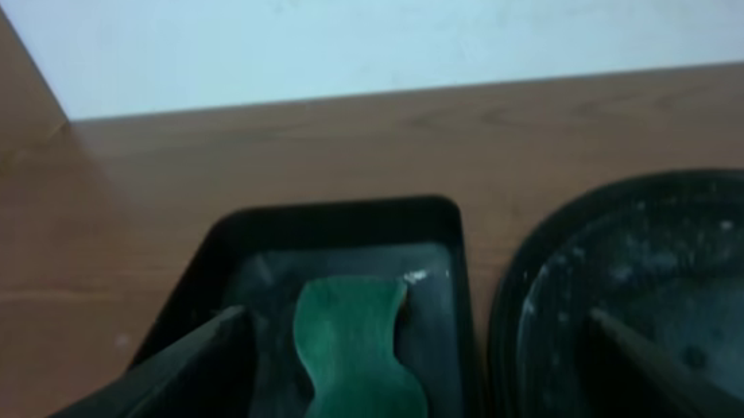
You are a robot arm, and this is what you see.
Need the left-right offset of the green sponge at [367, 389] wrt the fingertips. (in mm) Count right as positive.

-25

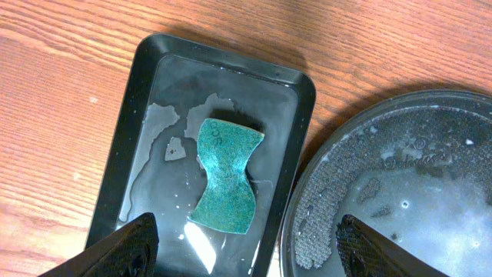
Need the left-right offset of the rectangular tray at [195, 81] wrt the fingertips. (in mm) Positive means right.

-60

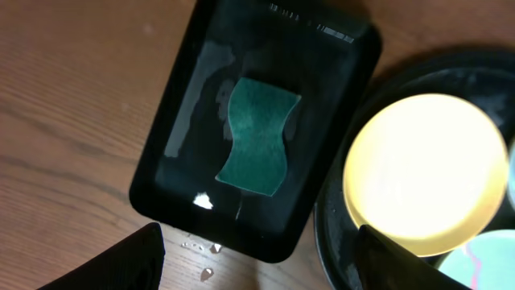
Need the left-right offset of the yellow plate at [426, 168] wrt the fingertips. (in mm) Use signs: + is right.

+200

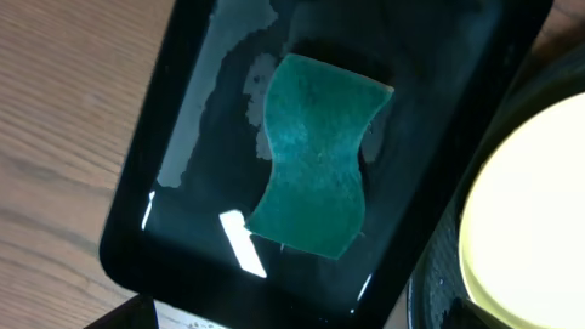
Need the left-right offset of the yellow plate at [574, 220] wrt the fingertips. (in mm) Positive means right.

+188

